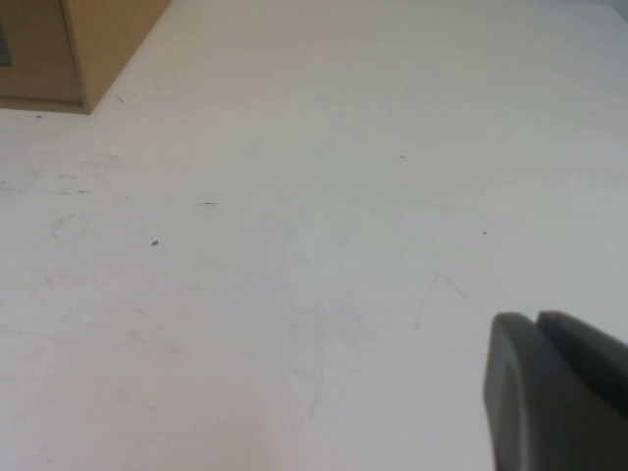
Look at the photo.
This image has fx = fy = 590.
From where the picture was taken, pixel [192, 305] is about 0.300 m away.
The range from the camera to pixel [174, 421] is 0.248 m.
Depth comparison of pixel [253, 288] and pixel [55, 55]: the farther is pixel [55, 55].
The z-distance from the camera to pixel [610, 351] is 0.095 m.
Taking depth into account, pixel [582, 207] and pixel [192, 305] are 0.247 m apart.
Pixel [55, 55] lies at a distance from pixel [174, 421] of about 0.280 m.
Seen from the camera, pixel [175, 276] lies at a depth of 0.316 m.
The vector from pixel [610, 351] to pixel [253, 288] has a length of 0.228 m.
